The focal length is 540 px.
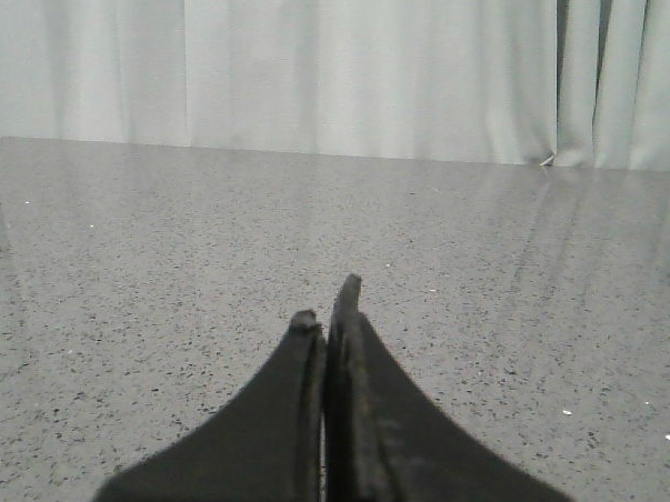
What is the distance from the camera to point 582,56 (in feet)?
2.367

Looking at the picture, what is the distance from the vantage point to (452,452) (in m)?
0.070

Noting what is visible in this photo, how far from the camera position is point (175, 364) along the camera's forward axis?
0.287m

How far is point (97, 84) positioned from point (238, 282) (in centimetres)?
51.0

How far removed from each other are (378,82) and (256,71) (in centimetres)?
16.8

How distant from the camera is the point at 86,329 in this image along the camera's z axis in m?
0.315

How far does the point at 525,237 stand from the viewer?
0.497 metres

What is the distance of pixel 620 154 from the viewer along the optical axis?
780 mm

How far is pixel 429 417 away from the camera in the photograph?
0.080 metres

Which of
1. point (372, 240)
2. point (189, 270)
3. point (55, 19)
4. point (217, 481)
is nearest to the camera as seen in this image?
point (217, 481)

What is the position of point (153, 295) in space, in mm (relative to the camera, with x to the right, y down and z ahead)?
(-117, 29, 356)

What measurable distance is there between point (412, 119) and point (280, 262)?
0.425 m

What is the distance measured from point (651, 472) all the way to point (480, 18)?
61.9 cm

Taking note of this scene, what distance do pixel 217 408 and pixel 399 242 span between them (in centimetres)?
25.4

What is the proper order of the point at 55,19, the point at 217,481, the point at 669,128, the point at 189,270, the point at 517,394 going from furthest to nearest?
the point at 669,128
the point at 55,19
the point at 189,270
the point at 517,394
the point at 217,481

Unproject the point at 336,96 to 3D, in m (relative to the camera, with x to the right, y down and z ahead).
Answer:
(0.002, -0.216, 0.750)

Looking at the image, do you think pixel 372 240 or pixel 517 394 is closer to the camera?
pixel 517 394

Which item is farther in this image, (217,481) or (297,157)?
(297,157)

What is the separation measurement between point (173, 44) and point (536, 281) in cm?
56.3

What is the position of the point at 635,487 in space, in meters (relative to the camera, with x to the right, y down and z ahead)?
(0.121, 0.095, 0.225)

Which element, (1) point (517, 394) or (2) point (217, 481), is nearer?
(2) point (217, 481)

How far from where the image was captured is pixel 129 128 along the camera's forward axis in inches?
30.25

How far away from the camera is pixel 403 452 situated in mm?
69
